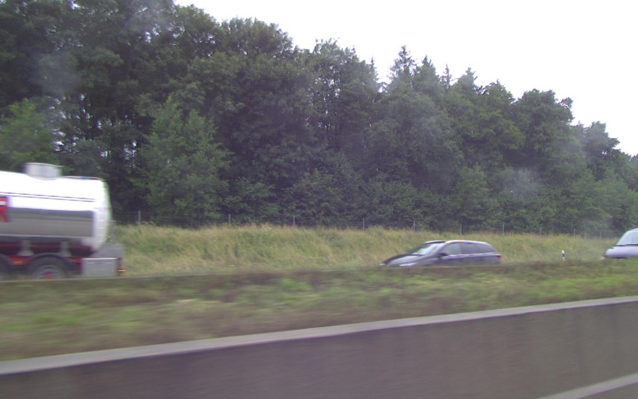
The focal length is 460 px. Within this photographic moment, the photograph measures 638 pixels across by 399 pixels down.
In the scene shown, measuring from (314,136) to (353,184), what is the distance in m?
6.09

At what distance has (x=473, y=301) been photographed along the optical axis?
3483 mm

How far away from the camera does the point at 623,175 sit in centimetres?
7498

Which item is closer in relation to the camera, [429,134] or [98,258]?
[98,258]

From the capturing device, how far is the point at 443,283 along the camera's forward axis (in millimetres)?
4864

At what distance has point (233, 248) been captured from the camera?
26.1 m

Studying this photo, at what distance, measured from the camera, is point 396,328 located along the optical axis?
286 centimetres

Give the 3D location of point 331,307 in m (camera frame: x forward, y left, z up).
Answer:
(3.59, -0.10, -0.82)

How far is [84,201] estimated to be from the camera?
1304cm

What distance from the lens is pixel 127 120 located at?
4383cm

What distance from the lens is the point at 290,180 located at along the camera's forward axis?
4866 cm

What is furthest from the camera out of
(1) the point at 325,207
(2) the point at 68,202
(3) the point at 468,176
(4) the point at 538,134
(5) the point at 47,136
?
(4) the point at 538,134

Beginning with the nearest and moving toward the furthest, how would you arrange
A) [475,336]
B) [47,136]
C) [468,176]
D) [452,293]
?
[475,336]
[452,293]
[47,136]
[468,176]

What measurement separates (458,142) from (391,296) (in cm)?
5864

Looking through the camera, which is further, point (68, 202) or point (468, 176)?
point (468, 176)

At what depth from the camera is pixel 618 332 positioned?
3934mm

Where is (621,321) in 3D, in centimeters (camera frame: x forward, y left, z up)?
(399, -270, -104)

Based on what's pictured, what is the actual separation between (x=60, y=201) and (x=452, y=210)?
150ft

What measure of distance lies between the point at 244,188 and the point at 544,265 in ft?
117

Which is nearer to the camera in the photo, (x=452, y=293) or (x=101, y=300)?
(x=101, y=300)

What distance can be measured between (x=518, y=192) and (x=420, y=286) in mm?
55407

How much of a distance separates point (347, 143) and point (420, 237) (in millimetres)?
20136

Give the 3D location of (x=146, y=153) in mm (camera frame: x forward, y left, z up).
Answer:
(37430, 13558, 3389)
